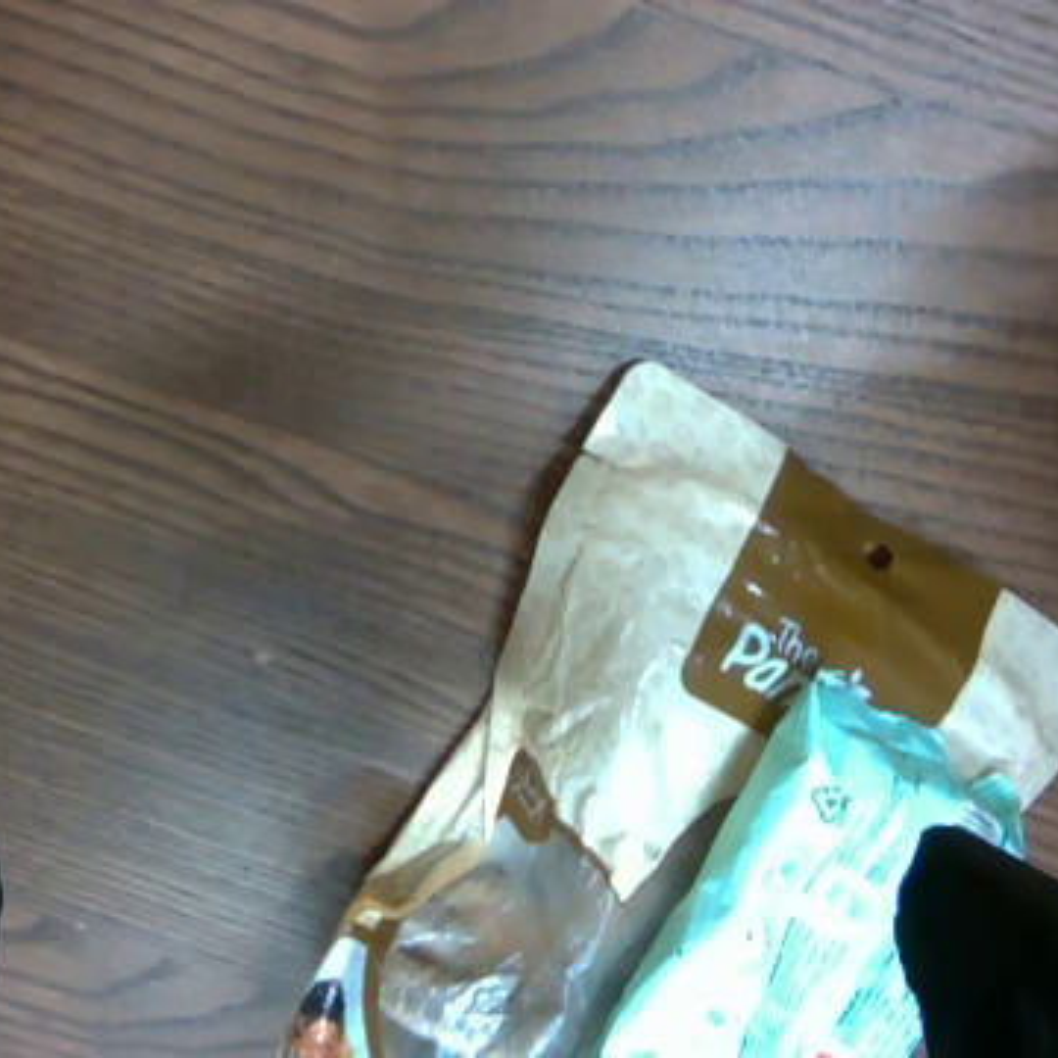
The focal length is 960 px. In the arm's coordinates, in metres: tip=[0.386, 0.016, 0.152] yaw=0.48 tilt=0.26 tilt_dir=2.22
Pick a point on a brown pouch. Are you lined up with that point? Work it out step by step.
Brown pouch: at (721, 583)
Going straight down, the gripper lands at: (458, 542)
Offset right in the image ≈ 0.062 m
Offset up in the image ≈ -0.003 m
Image right, in the arm's axes = (cos(yaw), sin(yaw)) = (cos(0.48), sin(0.48)) = (0.887, 0.462)
Image up, in the arm's axes = (-sin(yaw), cos(yaw)) = (-0.462, 0.887)
Move = offset right × image right + offset up × image up = 0.062 × (0.887, 0.462) + (-0.003) × (-0.462, 0.887) = (0.056, 0.026) m
Target = tip + move = (0.386, 0.016) + (0.056, 0.026) = (0.442, 0.042) m
Distance to move = √(0.056² + 0.026²) = 0.062 m
Lined up (within 0.02 m)? 0.062 ≥ 0.02, so no
